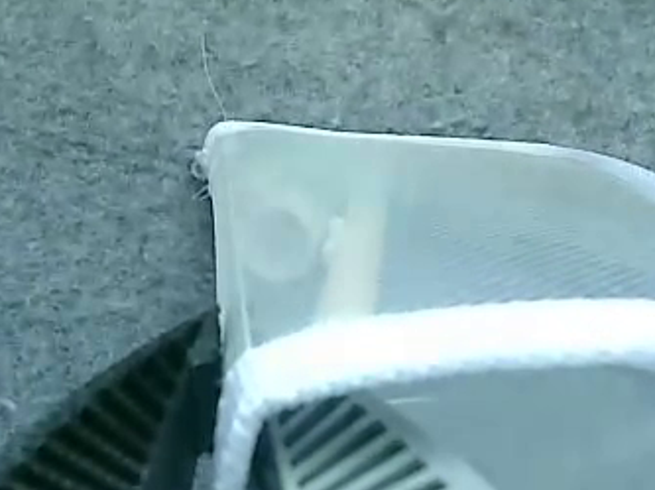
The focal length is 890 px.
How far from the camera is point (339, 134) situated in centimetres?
29.3

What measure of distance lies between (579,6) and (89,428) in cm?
25.6

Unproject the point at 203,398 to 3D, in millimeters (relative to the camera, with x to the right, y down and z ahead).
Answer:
(-17, 22, 125)

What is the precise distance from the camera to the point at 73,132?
0.29m

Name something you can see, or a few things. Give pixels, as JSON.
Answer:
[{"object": "white translucent mesh pouch", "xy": [467, 229]}]

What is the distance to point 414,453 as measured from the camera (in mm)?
103

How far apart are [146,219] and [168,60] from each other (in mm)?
56

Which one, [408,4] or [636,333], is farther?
[408,4]

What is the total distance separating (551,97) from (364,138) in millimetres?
66

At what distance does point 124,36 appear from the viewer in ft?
0.98

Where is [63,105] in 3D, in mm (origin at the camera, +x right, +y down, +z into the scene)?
(-89, -47, 294)

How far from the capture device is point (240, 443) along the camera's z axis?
10.7 cm

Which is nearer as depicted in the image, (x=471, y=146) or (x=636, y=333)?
(x=636, y=333)

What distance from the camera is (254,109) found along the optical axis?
0.978ft

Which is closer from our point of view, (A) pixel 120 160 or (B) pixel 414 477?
(B) pixel 414 477

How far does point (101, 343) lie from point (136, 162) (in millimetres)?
61

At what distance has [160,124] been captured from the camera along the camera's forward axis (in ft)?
0.97

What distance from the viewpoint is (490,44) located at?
0.31m
